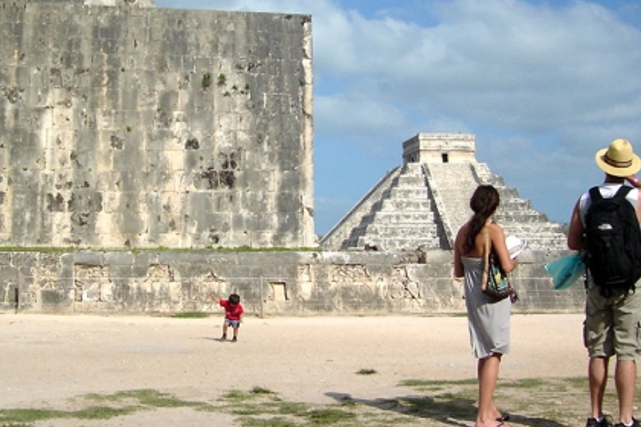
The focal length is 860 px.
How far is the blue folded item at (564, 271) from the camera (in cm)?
549.2
